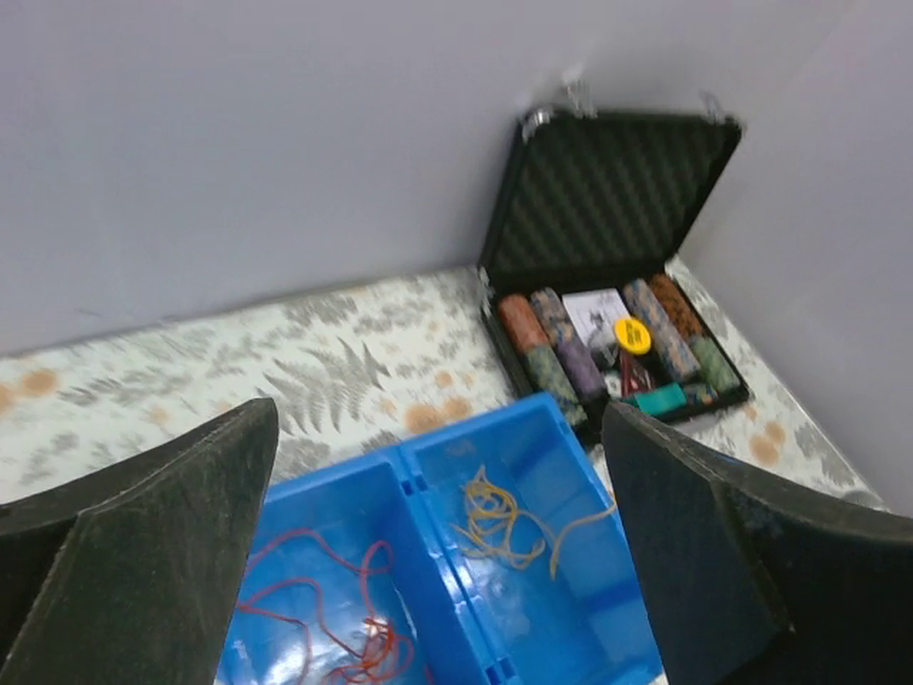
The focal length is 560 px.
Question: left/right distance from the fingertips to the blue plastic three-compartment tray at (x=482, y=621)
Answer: 27mm to the right

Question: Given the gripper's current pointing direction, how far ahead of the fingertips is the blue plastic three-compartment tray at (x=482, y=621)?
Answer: 16mm

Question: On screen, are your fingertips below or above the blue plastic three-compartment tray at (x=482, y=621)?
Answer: above

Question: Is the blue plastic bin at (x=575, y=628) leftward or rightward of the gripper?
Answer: right

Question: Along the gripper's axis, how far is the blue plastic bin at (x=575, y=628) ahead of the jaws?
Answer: 44mm

